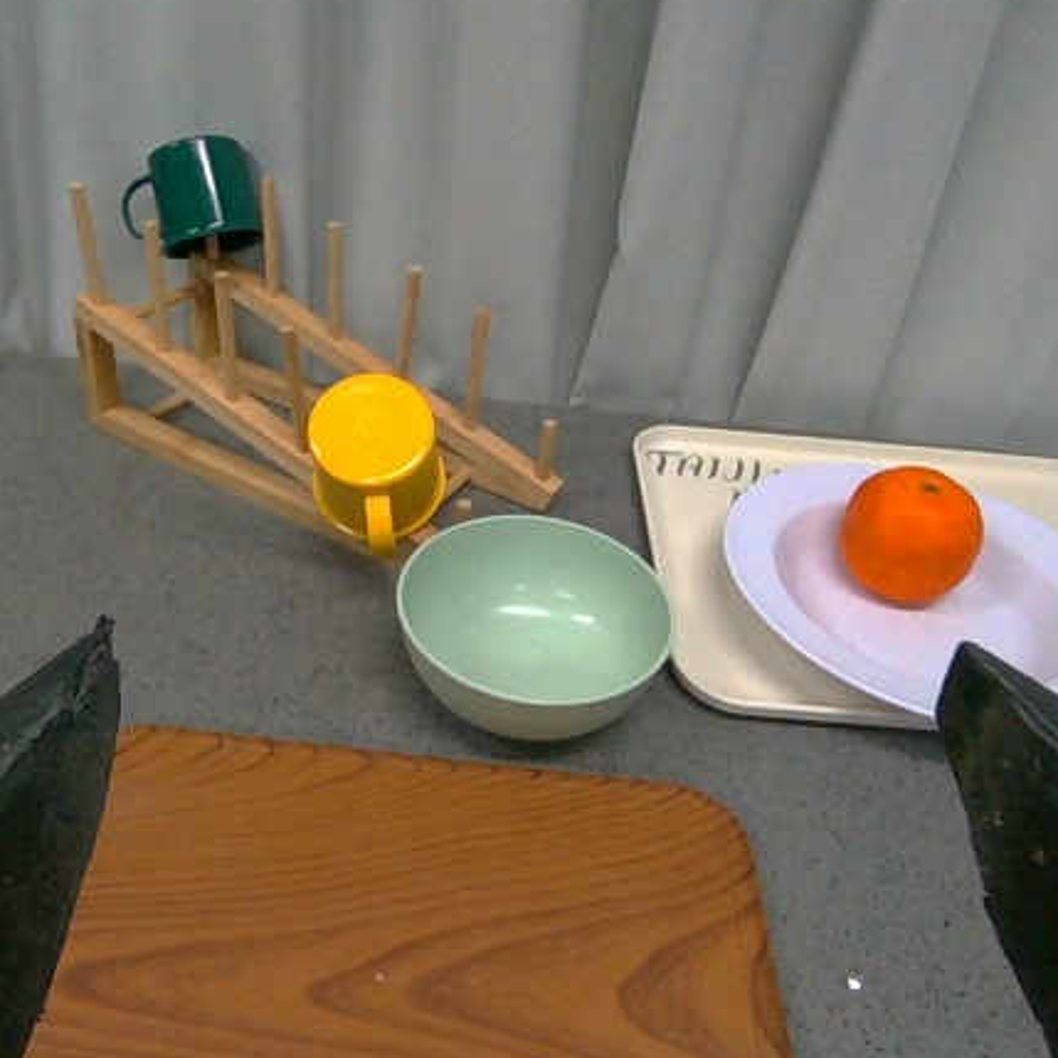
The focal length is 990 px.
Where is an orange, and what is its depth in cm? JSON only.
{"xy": [913, 533], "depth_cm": 54.2}
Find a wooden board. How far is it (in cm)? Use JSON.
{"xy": [405, 908], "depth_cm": 39.5}
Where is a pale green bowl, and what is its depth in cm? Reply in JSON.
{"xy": [531, 625], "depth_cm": 53.8}
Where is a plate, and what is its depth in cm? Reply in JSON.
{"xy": [1037, 625], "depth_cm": 57.4}
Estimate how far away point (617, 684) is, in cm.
49.1
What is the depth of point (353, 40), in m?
0.648
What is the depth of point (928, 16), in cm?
58.1
